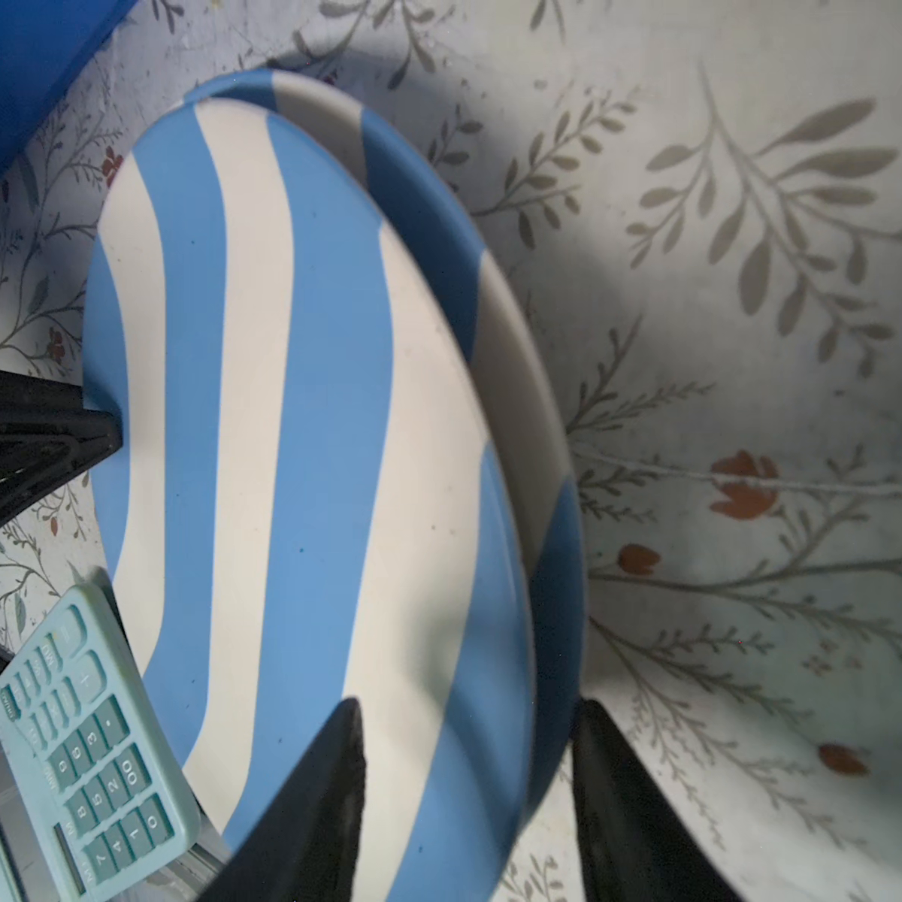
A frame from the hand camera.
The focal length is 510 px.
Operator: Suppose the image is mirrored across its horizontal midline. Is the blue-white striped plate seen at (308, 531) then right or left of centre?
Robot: Left
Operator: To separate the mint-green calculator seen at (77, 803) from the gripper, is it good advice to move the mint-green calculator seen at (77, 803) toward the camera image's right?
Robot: No
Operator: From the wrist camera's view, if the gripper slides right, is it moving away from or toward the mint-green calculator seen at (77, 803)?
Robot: Away from
